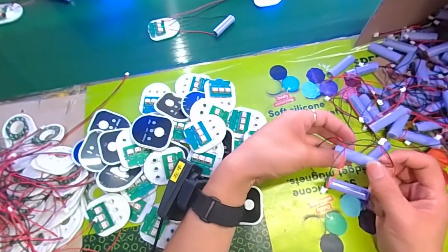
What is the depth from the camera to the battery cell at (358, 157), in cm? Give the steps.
Edge pixels: (335, 146), (376, 161)
Actual size across the view ≈ 5.2 cm
Apparent size = √((376 − 335)² + (161 − 146)²) = 44 px
Focal length ≈ 250 px
Depth = focal length × actual size / apparent size = 250 × 5.2 / 44 = 29.5 cm
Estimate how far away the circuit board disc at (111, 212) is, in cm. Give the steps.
Edge pixels: (89, 220), (127, 201)
Actual size across the view ≈ 5.8 cm
Apparent size = √((127 − 89)² + (220 − 201)²) = 42 px
Depth = focal length × actual size / apparent size = 250 × 5.8 / 42 = 34.5 cm
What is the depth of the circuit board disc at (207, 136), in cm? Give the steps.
Edge pixels: (187, 143), (223, 120)
Actual size across the view ≈ 6.0 cm
Apparent size = √((223 − 187)² + (143 − 120)²) = 43 px
Depth = focal length × actual size / apparent size = 250 × 6.0 / 43 = 34.9 cm
